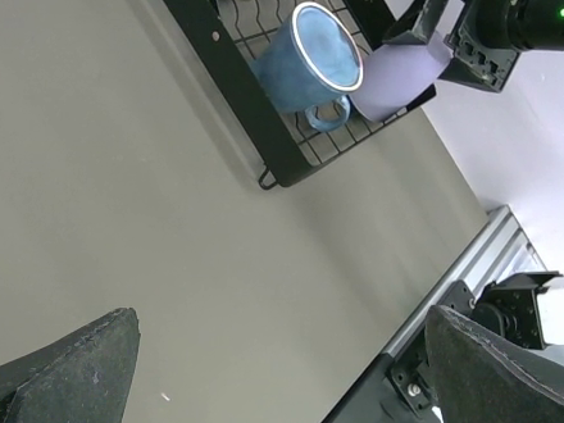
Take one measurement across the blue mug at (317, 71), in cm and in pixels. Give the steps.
Real span ≈ 8.8 cm
Edges: (273, 37), (346, 94)
Apparent span = sqrt((346 - 273)^2 + (94 - 37)^2) = 93 px
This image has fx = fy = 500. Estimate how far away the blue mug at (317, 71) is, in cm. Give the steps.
Distance = focal length * real span / apparent span = 500 * 8.8 / 93 = 47.3 cm
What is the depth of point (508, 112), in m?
0.725
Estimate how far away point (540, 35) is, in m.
0.418
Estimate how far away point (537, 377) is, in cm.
9.0
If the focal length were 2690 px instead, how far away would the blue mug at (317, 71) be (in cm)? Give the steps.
Distance = focal length * real span / apparent span = 2690 * 8.8 / 93 = 254.5 cm
